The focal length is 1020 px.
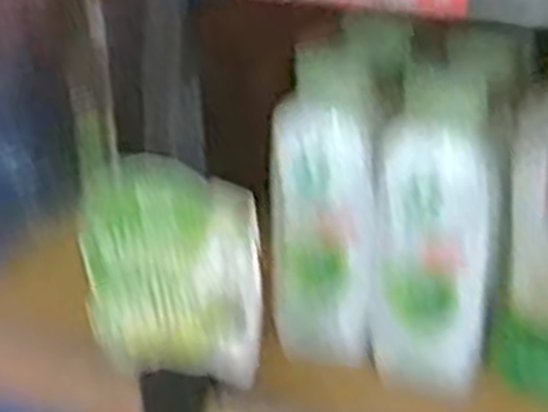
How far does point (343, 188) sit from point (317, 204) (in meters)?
0.016

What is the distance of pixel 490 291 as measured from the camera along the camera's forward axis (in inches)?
20.36

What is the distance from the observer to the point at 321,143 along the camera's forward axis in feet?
1.684

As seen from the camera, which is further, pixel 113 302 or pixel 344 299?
pixel 344 299

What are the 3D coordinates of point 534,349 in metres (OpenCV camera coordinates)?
(0.133, 0.073, 0.518)

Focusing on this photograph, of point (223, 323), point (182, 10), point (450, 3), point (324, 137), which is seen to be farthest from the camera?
point (324, 137)

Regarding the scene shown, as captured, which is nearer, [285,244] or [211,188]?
[211,188]

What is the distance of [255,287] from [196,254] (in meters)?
0.029

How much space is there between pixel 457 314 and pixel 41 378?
272 millimetres

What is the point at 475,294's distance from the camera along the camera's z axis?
51.1 centimetres

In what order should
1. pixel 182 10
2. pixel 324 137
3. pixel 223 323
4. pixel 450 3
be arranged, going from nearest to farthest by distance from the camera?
pixel 450 3 → pixel 182 10 → pixel 223 323 → pixel 324 137

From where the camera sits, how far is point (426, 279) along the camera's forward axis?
0.505 meters

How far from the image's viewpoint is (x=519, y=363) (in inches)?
20.65

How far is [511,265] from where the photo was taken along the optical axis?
0.513m

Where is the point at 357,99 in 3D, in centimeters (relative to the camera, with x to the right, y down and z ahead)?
(4.2, -5.4, 51.6)

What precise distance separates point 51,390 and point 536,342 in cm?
30.1

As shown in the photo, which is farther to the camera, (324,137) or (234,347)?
(324,137)

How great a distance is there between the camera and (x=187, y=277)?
45.6cm

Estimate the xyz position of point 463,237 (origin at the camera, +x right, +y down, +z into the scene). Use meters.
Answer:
(0.093, 0.016, 0.501)

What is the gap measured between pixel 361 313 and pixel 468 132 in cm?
11.7

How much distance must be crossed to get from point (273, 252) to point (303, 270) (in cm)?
2.5

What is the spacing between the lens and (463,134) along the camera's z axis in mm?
489

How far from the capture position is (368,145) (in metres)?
0.508
